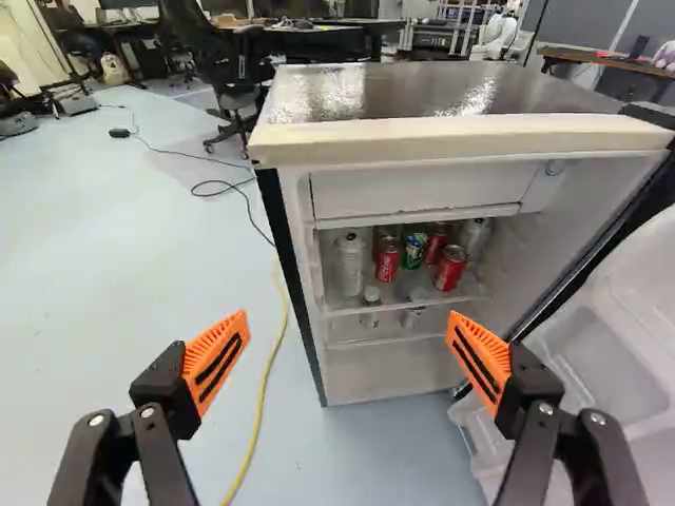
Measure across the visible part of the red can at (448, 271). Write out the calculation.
Real span ≈ 10.8 cm
Endpoints: (441, 290), (458, 246)
Apparent span = √((458 − 441)² + (290 − 246)²) = 47 px
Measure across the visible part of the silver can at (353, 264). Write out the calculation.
Real span ≈ 5.4 cm
Endpoints: (336, 264), (363, 264)
Apparent span = 363 − 336 = 27 px
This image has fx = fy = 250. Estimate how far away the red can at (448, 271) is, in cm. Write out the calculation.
Distance from the camera = focal length × real span / apparent span = 250 × 10.8 / 47 = 57.4 cm
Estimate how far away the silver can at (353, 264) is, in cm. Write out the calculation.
Distance from the camera = focal length × real span / apparent span = 250 × 5.4 / 27 = 50.0 cm
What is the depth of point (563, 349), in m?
0.397
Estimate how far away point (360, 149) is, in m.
0.219
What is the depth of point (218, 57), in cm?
148.3
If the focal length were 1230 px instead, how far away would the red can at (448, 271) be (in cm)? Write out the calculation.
Distance from the camera = focal length × real span / apparent span = 1230 × 10.8 / 47 = 282.6 cm
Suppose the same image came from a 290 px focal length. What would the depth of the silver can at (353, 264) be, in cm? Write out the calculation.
Distance from the camera = focal length × real span / apparent span = 290 × 5.4 / 27 = 58.0 cm
